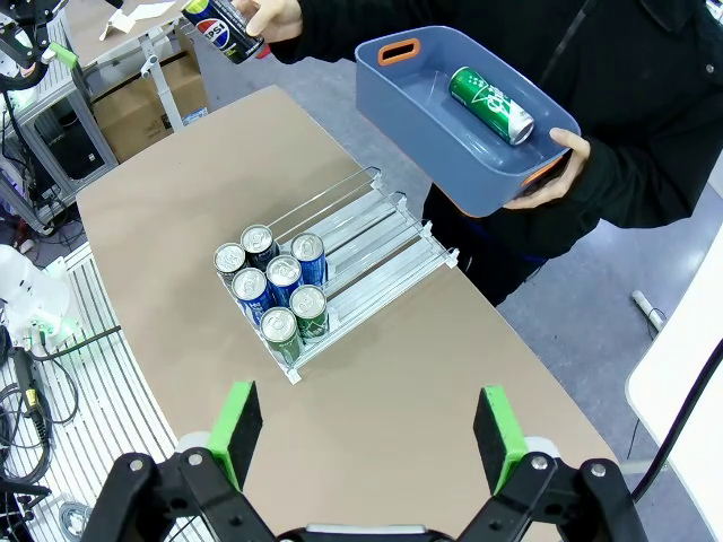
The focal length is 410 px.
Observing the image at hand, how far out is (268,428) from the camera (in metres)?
0.625

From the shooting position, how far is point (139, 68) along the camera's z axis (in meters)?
1.779

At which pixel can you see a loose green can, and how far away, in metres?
[490,105], 0.511 metres

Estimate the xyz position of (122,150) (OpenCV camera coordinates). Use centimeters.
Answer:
(-122.8, -68.2, 178.4)

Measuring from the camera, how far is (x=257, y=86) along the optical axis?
2.214 meters

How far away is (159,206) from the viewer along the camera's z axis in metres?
0.802

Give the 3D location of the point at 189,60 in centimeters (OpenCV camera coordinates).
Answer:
(-88.4, -115.1, 176.3)

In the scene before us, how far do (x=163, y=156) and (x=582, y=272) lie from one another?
6.131 ft

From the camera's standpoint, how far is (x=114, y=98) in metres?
1.655

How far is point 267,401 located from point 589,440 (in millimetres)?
580

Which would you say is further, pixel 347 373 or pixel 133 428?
pixel 133 428

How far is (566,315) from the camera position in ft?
5.663

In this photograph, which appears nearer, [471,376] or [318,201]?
[471,376]

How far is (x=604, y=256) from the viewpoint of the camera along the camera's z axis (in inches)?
73.57

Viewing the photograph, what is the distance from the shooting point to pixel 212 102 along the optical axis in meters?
2.141

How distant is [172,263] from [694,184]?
936 mm

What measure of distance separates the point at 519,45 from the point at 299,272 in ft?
1.649

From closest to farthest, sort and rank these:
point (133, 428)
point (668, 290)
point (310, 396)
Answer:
point (310, 396), point (133, 428), point (668, 290)
